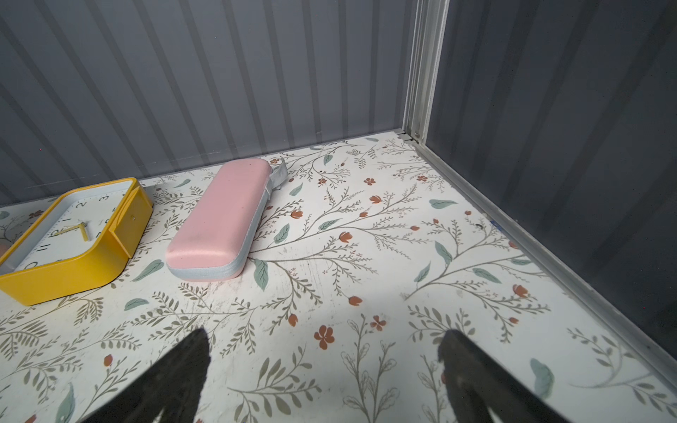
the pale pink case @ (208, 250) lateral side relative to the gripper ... left
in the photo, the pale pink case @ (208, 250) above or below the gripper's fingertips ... above
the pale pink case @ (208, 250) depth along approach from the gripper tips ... 0.119 meters
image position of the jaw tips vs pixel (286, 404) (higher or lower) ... higher
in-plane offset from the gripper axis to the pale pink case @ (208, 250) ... left 0.115 meters / down 0.046 meters
